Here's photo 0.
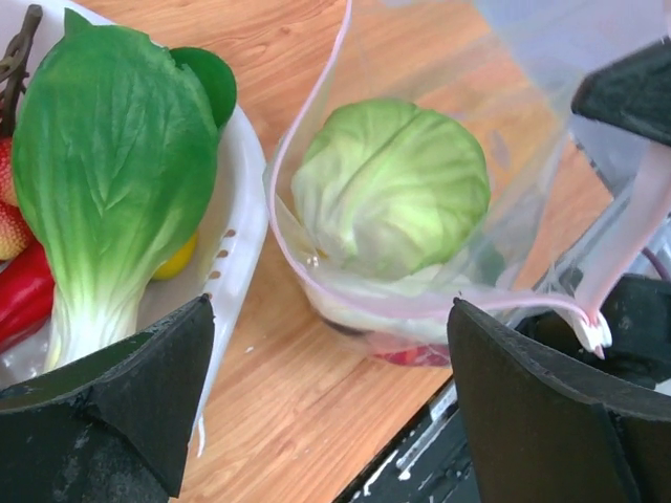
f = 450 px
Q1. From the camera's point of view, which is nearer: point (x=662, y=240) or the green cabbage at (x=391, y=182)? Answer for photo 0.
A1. The green cabbage at (x=391, y=182).

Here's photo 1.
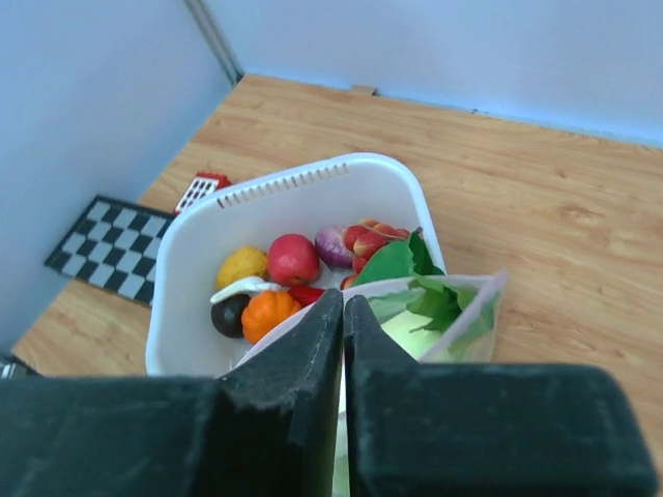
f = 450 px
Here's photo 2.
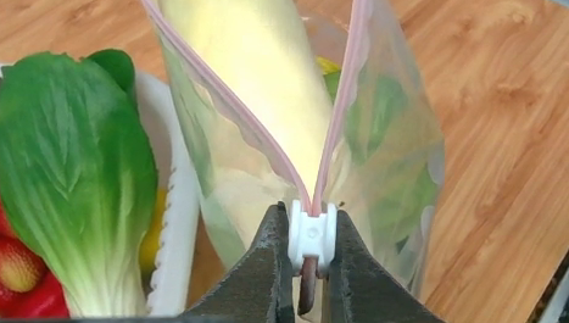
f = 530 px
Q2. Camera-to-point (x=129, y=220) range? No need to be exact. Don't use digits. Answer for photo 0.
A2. Two hundred thirty millimetres.

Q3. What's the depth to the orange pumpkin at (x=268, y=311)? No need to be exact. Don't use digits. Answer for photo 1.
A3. Five hundred seventy-six millimetres.

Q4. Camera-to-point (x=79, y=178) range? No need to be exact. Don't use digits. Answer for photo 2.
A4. Three hundred eighteen millimetres.

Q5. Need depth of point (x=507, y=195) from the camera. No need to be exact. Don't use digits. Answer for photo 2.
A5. Four hundred fifty-five millimetres.

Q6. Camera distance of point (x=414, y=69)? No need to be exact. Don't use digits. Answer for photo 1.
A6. Seven hundred seventy-eight millimetres.

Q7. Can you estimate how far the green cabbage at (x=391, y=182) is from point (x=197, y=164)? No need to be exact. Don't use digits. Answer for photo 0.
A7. Ninety-eight millimetres.

